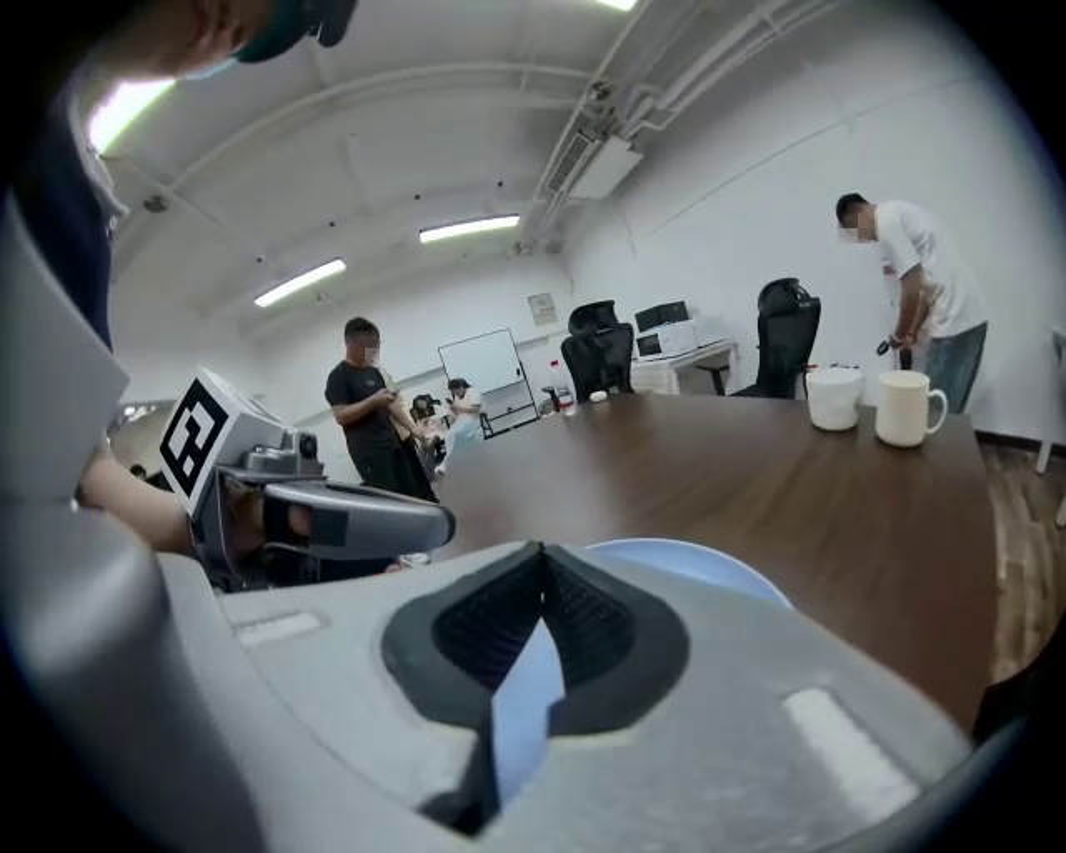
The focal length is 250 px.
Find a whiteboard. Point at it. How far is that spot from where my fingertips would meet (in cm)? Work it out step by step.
Where the fingertips would meet: at (519, 539), depth: about 10.7 cm
Whiteboard: at (487, 360), depth: about 417.0 cm
Ahead = object depth - fingertip depth = 417.0 - 10.7 = 406.3 cm
Right of the fingertips: about -80.5 cm
Down from the fingertips: about -106.6 cm
Straight-line distance = sqrt(ahead^2 + right^2 + down^2) = sqrt(406.3^2 + (-80.5)^2 + (-106.6)^2) = 427.7 cm
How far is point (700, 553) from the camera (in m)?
0.190
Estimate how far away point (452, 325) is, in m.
4.174
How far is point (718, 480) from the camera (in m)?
0.321
